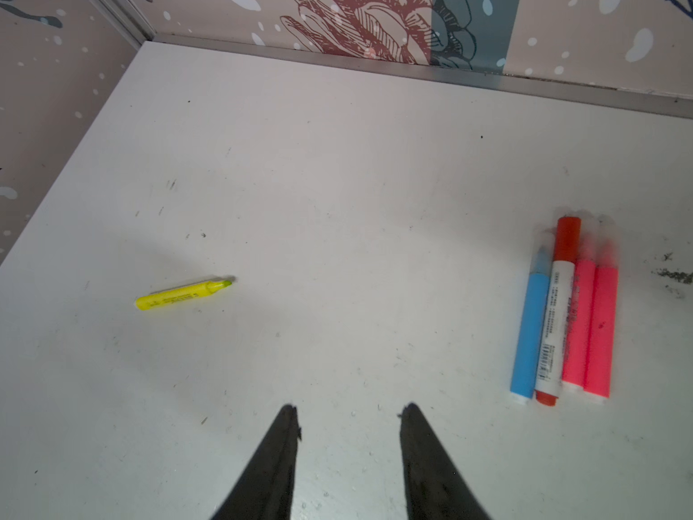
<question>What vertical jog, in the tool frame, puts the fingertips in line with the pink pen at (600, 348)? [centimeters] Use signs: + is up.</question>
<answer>-8.0</answer>
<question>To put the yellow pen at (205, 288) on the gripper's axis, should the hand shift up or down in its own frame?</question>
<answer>down</answer>
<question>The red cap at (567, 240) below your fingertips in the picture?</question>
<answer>No.</answer>
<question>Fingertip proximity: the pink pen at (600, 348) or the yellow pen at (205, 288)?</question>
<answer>pink pen</answer>
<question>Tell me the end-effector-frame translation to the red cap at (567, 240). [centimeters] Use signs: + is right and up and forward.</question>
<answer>[18.6, -2.3, 16.5]</answer>
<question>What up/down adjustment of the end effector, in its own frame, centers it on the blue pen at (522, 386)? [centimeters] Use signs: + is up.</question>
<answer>-10.9</answer>
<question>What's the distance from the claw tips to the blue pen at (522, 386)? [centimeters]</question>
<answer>20.1</answer>
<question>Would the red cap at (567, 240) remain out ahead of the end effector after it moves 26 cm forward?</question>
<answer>No.</answer>
